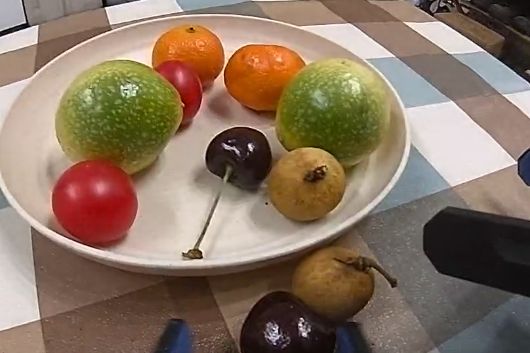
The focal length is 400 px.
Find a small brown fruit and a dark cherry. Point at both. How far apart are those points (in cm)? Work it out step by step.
Small brown fruit: pixel (307, 180), depth ≈ 14.3 cm
Dark cherry: pixel (242, 147), depth ≈ 15.7 cm
Offset across the image ≈ 2.8 cm
Depth offset = 15.7 - 14.3 = 1.4 cm
Distance = sqrt(offset across the image^2 + depth offset^2) = sqrt(2.8^2 + 1.4^2) = 3.1 cm
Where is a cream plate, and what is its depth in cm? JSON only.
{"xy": [249, 233], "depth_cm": 15.7}
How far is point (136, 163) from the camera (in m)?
0.154
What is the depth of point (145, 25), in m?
0.229
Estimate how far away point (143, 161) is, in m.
0.155
